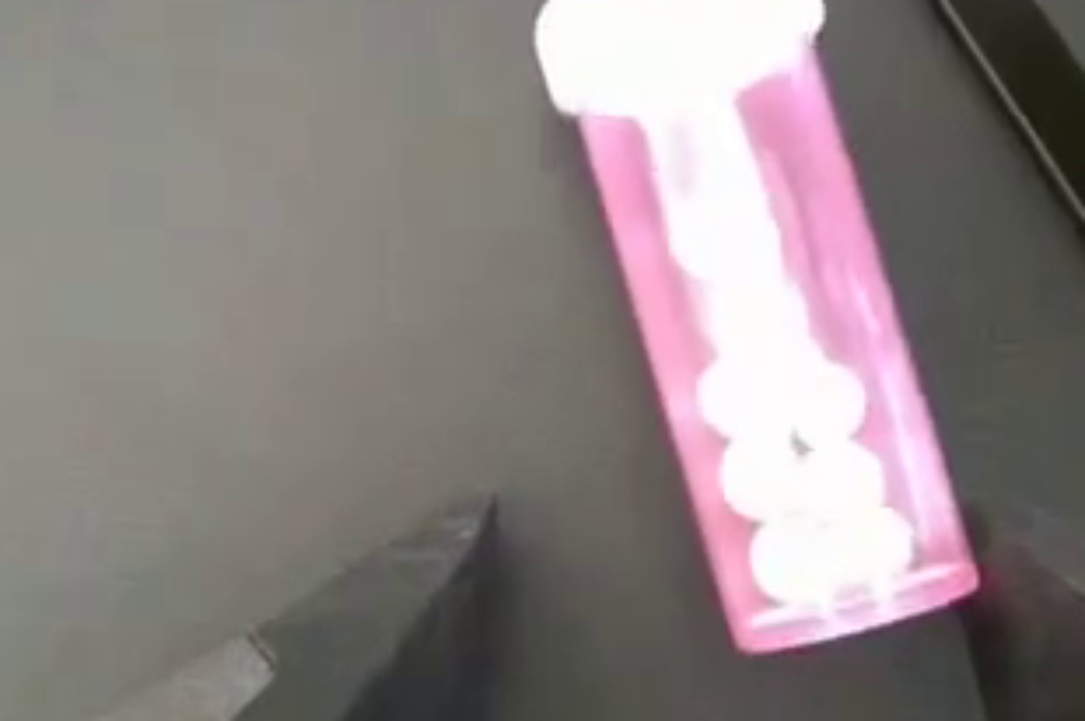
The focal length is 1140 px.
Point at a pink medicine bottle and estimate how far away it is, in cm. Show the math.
Position in the image: (761, 355)
Opposite edges: (637, 316), (876, 248)
Apparent size = √((876 − 637)² + (316 − 248)²) = 248 px
Real size ≈ 2.3 cm
Distance = focal length × real size ÷ apparent size = 1140 × 2.3 ÷ 248 = 10.6 cm
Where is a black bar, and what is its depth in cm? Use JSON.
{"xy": [1072, 180], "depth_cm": 12.4}
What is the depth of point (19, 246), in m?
0.113
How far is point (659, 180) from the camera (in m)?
0.105
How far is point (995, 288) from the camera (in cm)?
12.1
